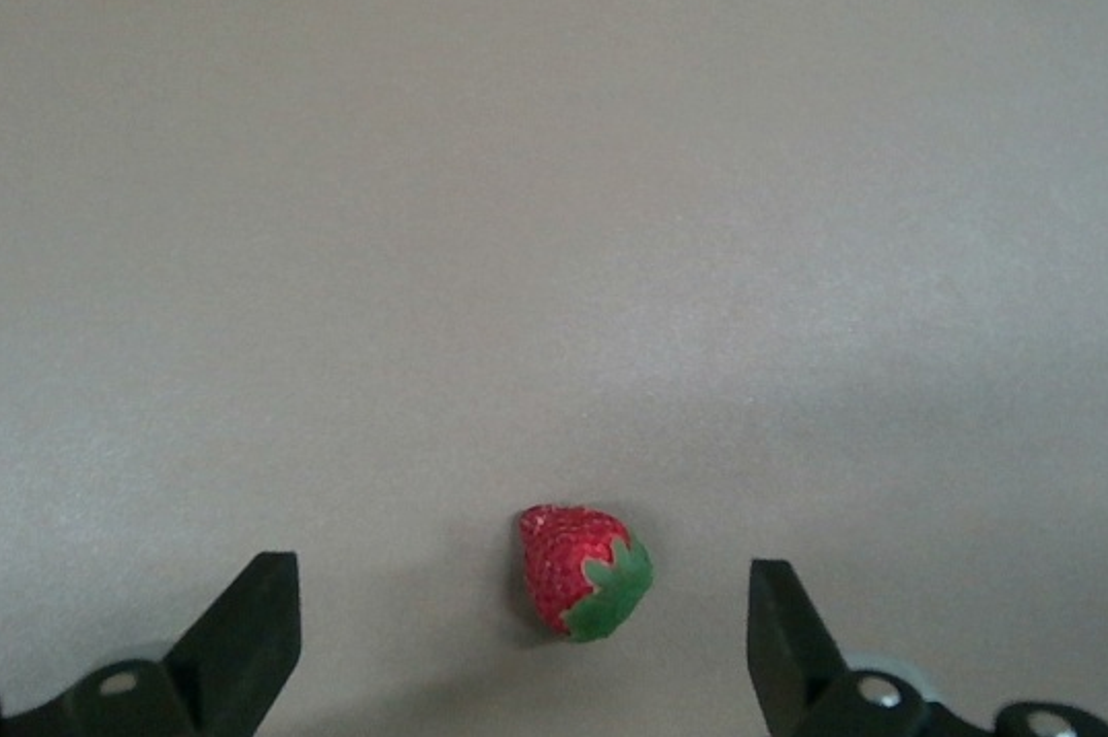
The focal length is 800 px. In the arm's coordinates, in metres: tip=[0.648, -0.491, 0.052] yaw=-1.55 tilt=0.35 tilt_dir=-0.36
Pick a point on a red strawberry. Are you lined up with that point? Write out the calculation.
Red strawberry: pixel (590, 573)
Where the gripper would land: (511, 581)
Offset right in the image ~ 0.017 m
Offset up in the image ~ 0.005 m
Image right, in the arm's axes = (cos(yaw), sin(yaw)) = (cos(-1.55), sin(-1.55)) = (0.021, -1.000)
Image up, in the arm's axes = (-sin(yaw), cos(yaw)) = (1.000, 0.021)
Move = offset right * image right + offset up * image up = 0.017 * (0.021, -1.000) + 0.005 * (1.000, 0.021) = (0.005, -0.017) m
Target = tip + move = (0.648, -0.491) + (0.005, -0.017) = (0.653, -0.508) m
Length of the move = sqrt(0.005**2 + (-0.017)**2) = 0.018 m
Lined up (within 0.02 m)? 0.018 < 0.02, so yes
